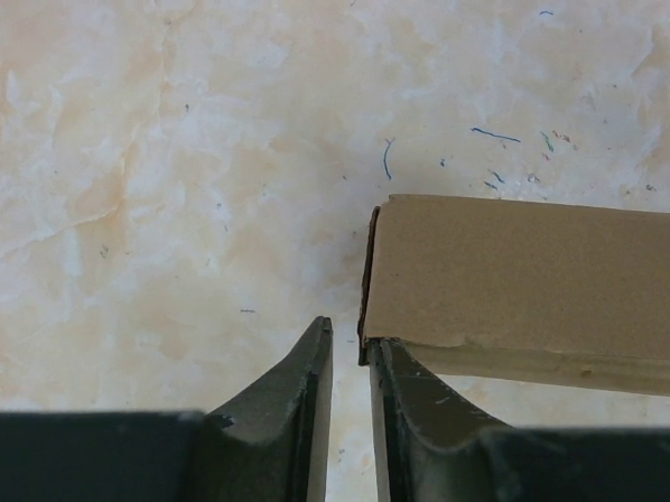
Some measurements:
Input: How far does the box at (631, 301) sit to either side of the jaws? Roughly is fine. Reply in plain English.
Output: The left/right gap between the gripper fingers and the box measures 75 millimeters to the right.
